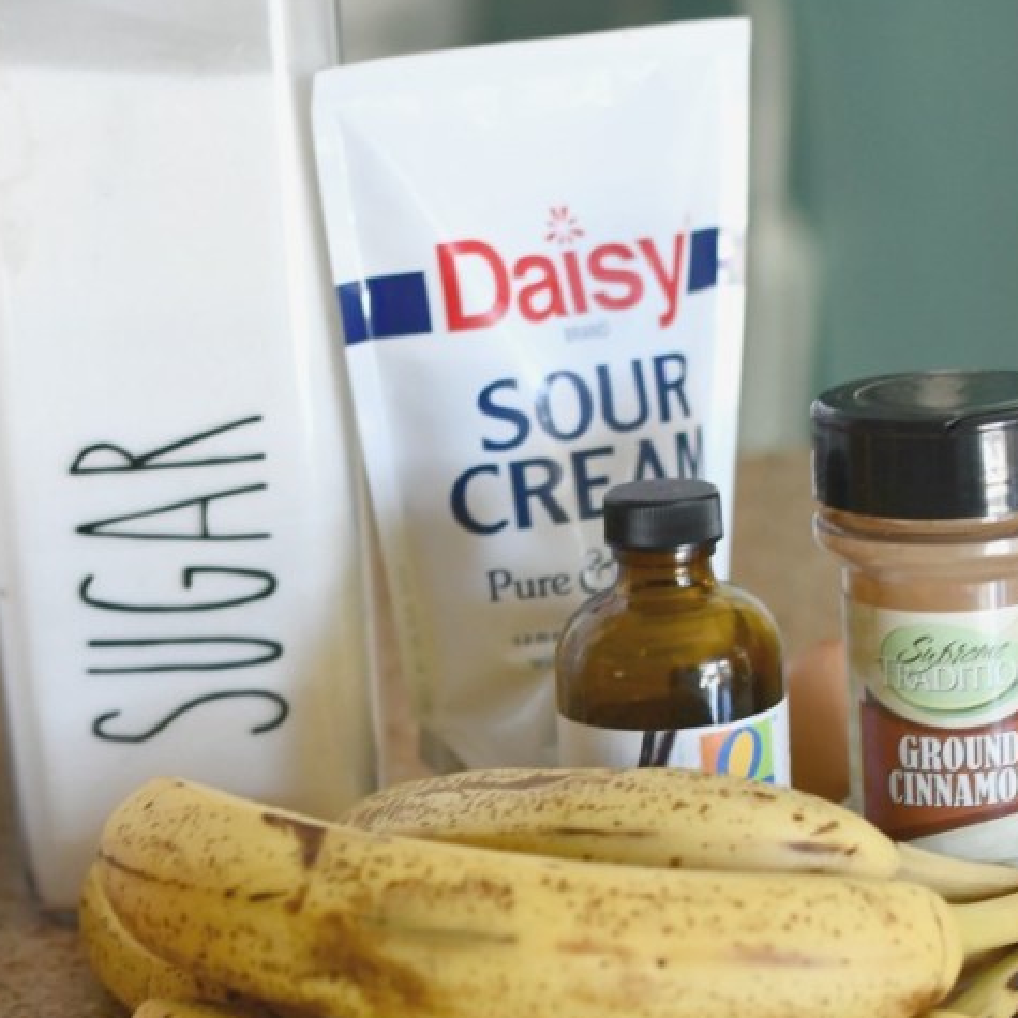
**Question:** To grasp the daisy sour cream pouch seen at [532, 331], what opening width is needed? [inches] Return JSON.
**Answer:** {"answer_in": 3.8}

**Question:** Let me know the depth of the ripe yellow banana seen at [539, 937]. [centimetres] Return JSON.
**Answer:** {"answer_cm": 68.5}

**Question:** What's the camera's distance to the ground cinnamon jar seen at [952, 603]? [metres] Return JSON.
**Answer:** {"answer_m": 0.757}

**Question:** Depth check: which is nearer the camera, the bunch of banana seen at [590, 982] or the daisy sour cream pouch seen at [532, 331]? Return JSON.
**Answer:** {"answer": "bunch of banana"}

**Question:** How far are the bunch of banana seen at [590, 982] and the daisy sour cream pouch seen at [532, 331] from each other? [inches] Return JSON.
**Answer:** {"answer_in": 9.1}

